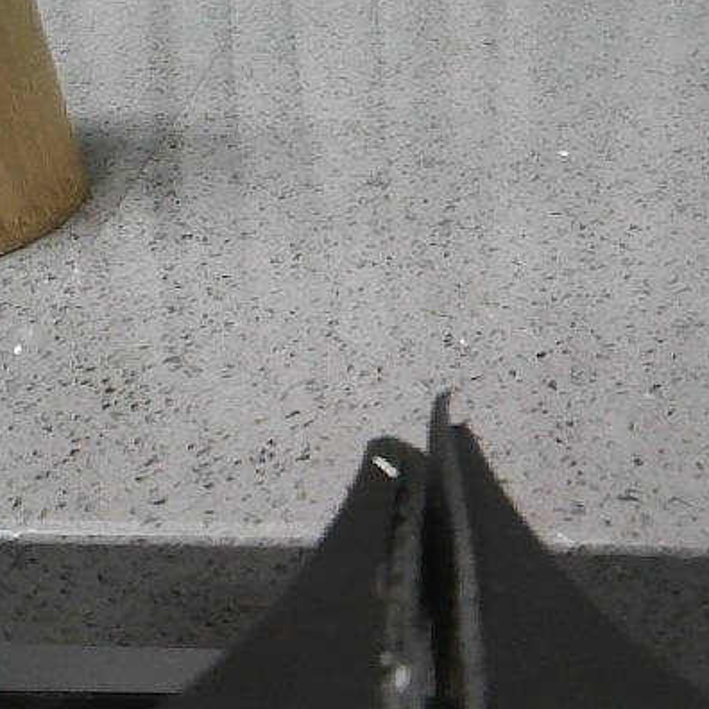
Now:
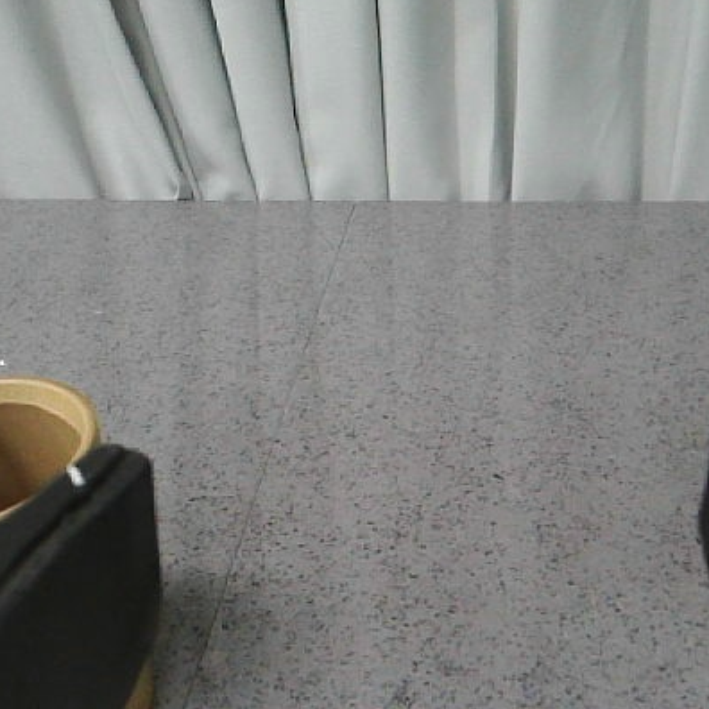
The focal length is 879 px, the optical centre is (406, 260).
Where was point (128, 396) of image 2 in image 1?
[69, 13]
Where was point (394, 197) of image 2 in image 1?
out of view
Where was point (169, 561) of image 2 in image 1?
[110, 112]
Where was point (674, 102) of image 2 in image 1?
out of view
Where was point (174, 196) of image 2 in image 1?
out of view
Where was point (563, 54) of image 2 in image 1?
out of view
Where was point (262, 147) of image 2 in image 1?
out of view
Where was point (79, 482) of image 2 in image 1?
on the gripper
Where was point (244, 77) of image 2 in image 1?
out of view
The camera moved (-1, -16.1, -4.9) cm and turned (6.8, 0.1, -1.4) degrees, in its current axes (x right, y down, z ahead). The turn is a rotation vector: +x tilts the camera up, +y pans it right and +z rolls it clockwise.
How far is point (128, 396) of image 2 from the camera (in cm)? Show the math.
In image 1: (69, 13)
Lens distortion: small
With the camera's turn undone = (69, 13) rotated by (-6.8, -0.1, 1.4) degrees = (81, 114)
Parallax in y = 114 - 396 = -282 px
Pixels from centre = 114 - 260 = -146 px
Depth = (focal length * move down - pixels from centre * move ahead) / parallax = (879 * (-16.1) - (-146) * (-4.9)) / (-282) = (-14151.9 - 715.4) / (-282) = -14867.3 / (-282) = 52.7 cm
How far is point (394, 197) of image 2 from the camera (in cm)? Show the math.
In image 1: out of view, so can't triangulate
Depth by eye: about 79.0 cm
